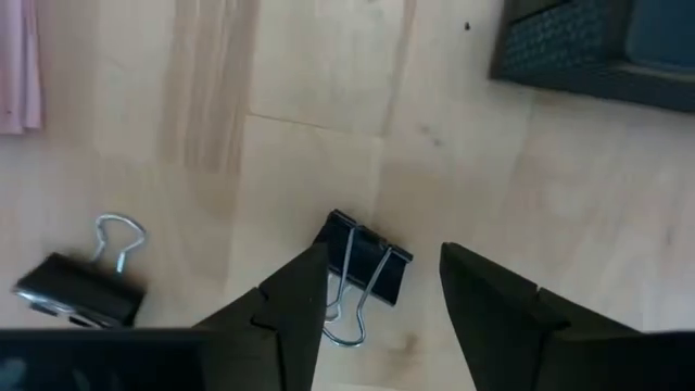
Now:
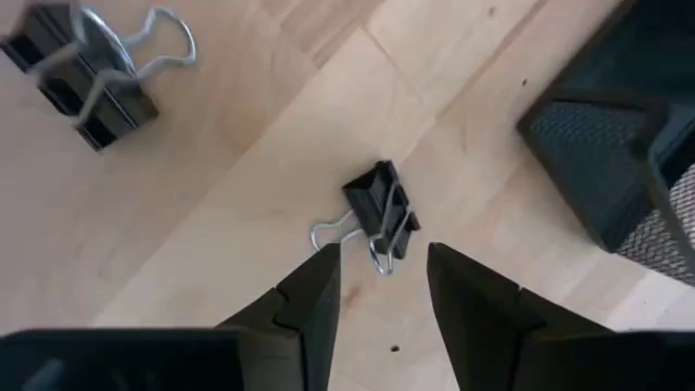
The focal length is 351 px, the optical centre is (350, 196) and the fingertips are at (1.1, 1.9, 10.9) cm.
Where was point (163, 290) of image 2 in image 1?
out of view
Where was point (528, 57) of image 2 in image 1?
[449, 2]
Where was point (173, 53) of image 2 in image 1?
[128, 244]
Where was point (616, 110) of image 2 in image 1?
out of view
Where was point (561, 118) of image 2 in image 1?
[529, 38]
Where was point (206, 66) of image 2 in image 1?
[156, 234]
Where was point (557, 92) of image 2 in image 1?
[512, 13]
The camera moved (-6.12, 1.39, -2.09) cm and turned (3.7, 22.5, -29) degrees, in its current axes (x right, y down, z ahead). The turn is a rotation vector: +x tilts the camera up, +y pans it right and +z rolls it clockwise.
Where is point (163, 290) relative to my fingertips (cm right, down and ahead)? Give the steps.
Match in image 1: out of view, so can't triangulate
Depth ≈ 12.4 cm
Right of the camera = (x - centre x) × depth / focal length = (163 - 350) × 12.4 / 351 = -6.6 cm
Down from the camera = (y - centre y) × depth / focal length = (290 - 196) × 12.4 / 351 = 3.3 cm
Offset = (right, down, depth) - fingertips = (-6.6, 3.3, 12.4) - (1.1, 1.9, 10.9) = (-7.7, 1.4, 1.5) cm
Between the fingers? no
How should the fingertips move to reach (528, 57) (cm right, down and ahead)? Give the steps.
Match in image 1: (449, 2)
Lens distortion: small
Without the rotation = (449, 2) rotated by (-3.7, -22.5, 29) degrees = (381, 75)
Parallax in x = 381 - 528 = -147 px
Pixels from centre = 381 - 350 = 31 px
Depth = (focal length × move right - pixels from centre × move ahead) / parallax = (351 × (-6.12) - 31 × (-2.09)) / (-147) = (-2148.12 - (-64.79)) / (-147) = -2083.33 / (-147) = 14.2 cm
Right of the camera = (x - centre x) × depth / focal length = (528 - 350) × 14.2 / 351 = 7.2 cm
Down from the camera = (y - centre y) × depth / focal length = (57 - 196) × 14.2 / 351 = -5.6 cm
Offset = (right, down, depth) - fingertips = (7.2, -5.6, 14.2) - (1.1, 1.9, 10.9) = (6.1, -7.5, 3.3) cm
Between the fingers? no
